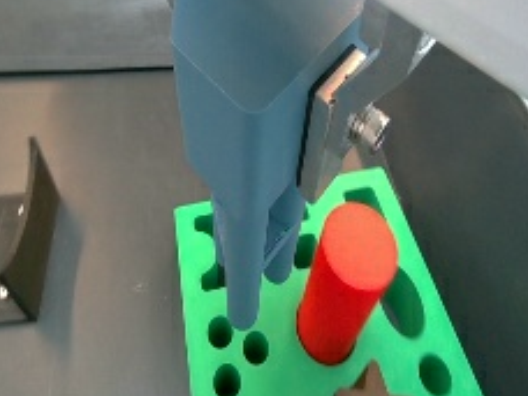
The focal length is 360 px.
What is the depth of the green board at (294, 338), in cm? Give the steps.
Actual size ≈ 22.8 cm
Edge pixels: (189, 348), (449, 324)
Size in pixels = √((449 - 189)² + (348 - 324)²) = 261 px
Distance = focal length · actual size / size in pixels = 360 · 22.8 / 261 = 31.4 cm
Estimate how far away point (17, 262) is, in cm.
32.3
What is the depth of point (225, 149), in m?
0.129
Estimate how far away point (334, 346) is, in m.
0.275
